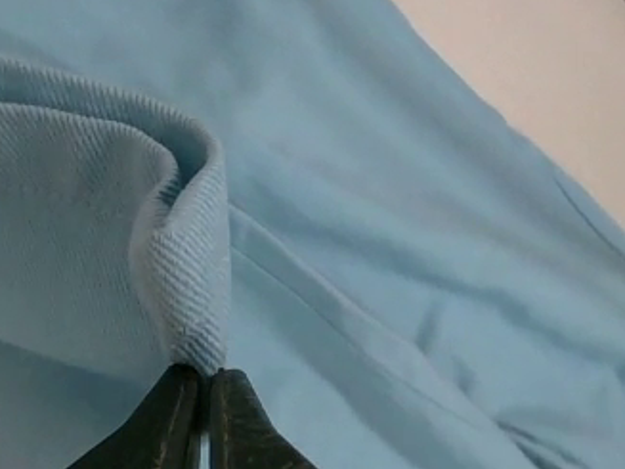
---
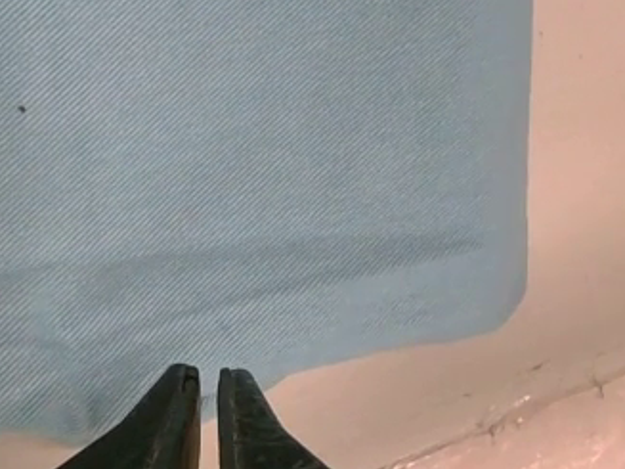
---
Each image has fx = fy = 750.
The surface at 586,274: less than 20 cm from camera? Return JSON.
{"result": false}

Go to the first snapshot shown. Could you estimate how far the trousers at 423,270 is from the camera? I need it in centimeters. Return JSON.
{"result_cm": 50.9}

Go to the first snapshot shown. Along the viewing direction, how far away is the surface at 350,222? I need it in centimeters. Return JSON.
{"result_cm": 47.6}

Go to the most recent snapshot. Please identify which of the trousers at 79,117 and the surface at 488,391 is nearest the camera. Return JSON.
{"result": "trousers at 79,117"}

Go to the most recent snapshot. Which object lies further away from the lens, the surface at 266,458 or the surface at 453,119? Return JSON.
{"result": "surface at 453,119"}

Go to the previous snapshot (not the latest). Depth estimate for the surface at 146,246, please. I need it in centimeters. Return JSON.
{"result_cm": 13.2}

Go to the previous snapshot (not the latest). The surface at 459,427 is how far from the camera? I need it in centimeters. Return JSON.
{"result_cm": 51.4}

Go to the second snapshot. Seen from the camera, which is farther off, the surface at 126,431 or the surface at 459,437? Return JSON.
{"result": "surface at 459,437"}

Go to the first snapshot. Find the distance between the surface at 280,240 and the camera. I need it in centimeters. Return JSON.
{"result_cm": 44.4}

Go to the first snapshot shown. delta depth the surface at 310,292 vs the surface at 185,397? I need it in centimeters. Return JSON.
{"result_cm": 33.2}

